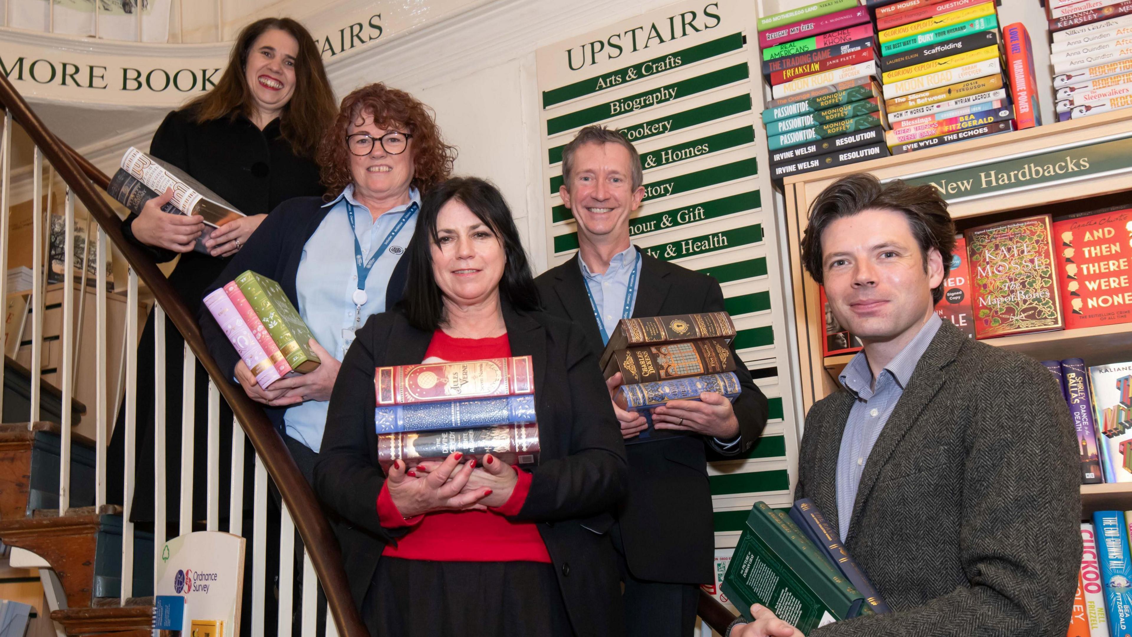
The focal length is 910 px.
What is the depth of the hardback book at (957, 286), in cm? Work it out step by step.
Endpoints: (959, 233), (969, 337)
Physical size ≈ 26.6 cm
Size in pixels = √((969 − 959)² + (337 − 233)²) = 104 px
Distance from the camera = focal length × physical size / size in pixels = 910 × 26.6 / 104 = 232.8 cm
